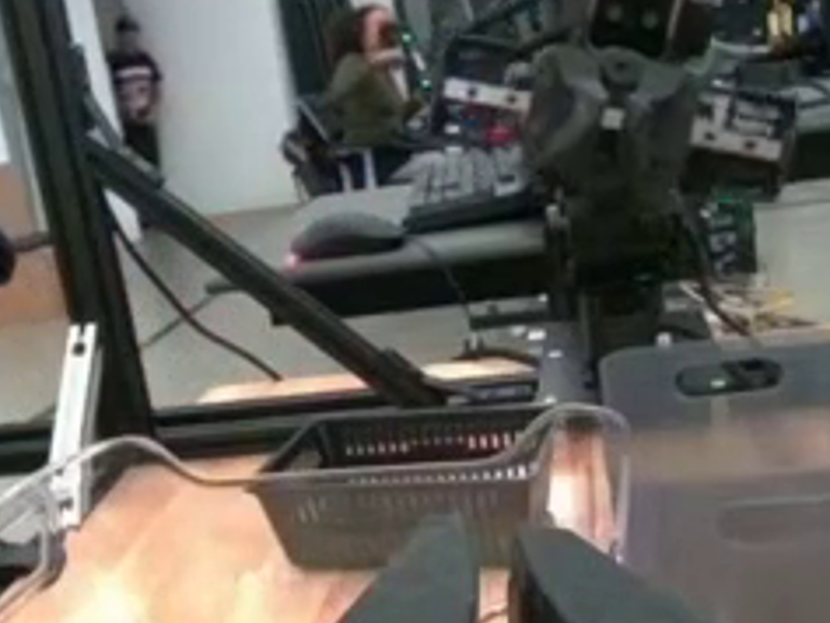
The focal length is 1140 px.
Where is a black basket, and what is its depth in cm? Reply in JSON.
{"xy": [344, 516], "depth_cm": 59.9}
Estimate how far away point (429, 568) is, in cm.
9.3
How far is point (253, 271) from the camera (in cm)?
78.8
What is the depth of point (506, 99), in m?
0.59
